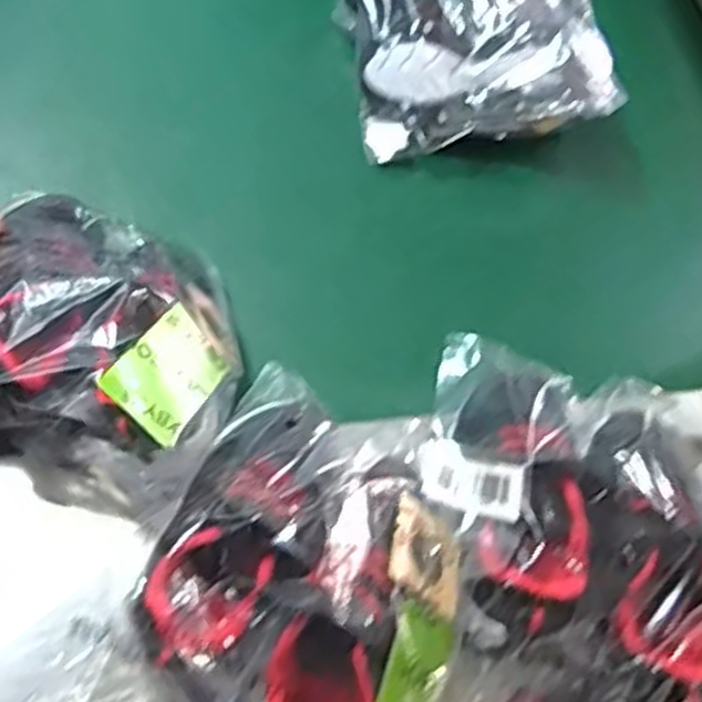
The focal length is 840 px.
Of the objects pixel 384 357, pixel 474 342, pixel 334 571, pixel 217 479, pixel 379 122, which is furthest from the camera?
pixel 379 122

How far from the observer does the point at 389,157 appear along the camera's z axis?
0.64 metres

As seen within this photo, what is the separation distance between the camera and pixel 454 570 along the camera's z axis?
415mm

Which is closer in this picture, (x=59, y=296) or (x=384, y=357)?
(x=59, y=296)

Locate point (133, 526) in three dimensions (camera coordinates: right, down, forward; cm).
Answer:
(-12.1, 9.6, 47.1)

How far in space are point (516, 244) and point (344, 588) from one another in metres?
0.32

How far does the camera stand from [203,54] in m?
0.70

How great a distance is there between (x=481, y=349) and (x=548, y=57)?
23.3 centimetres

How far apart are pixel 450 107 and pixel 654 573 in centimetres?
36.0

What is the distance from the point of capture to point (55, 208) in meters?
0.52

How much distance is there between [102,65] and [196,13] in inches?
4.08

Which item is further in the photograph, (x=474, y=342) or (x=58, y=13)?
(x=58, y=13)

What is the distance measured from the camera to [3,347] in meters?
0.43

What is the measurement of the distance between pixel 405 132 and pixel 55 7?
13.58 inches

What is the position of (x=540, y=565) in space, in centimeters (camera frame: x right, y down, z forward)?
(8.8, 9.9, 41.4)

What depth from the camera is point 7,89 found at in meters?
0.66

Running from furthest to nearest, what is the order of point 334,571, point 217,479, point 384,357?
point 384,357
point 217,479
point 334,571

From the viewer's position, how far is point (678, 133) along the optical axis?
2.367 ft

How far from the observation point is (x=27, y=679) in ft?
1.44

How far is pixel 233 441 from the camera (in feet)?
1.50

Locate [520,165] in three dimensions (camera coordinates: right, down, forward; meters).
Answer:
(0.131, -0.144, 0.644)

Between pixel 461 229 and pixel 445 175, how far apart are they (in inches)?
2.00

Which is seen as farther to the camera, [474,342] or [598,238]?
[598,238]
